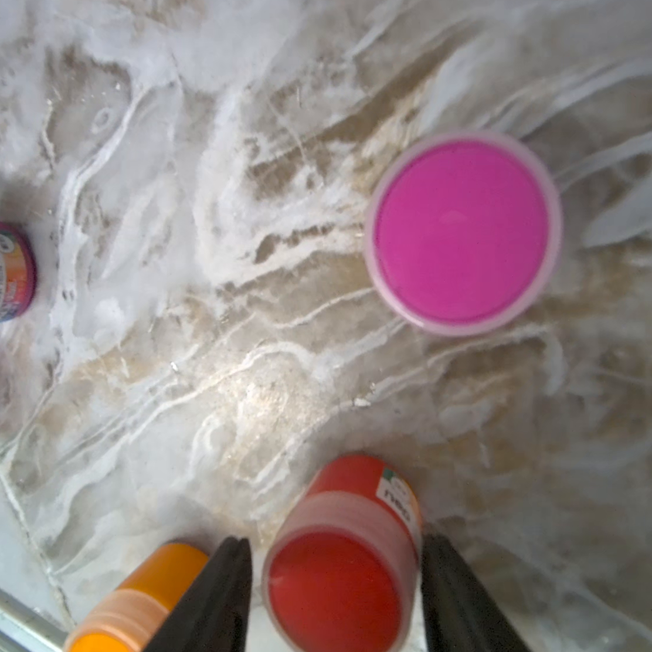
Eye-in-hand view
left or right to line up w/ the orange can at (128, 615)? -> left
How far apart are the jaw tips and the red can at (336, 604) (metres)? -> 0.014 m
